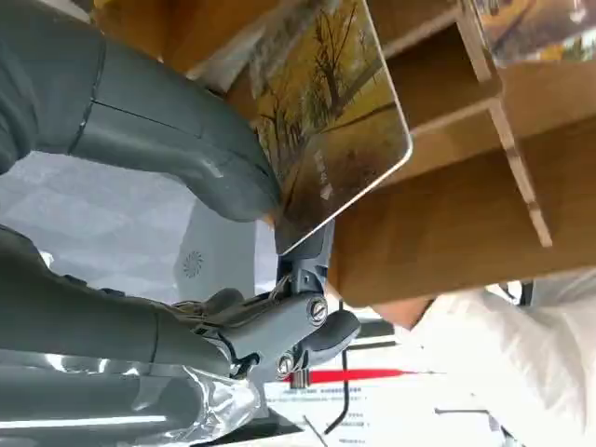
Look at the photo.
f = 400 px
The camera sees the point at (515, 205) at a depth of 7.4 inches.
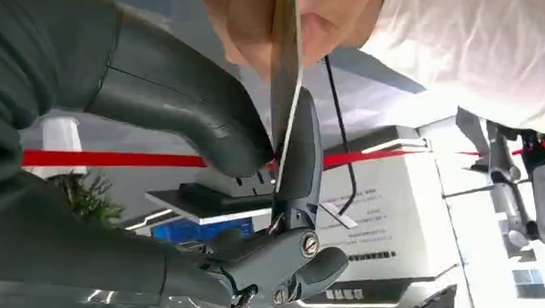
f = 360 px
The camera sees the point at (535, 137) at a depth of 67.5 inches.
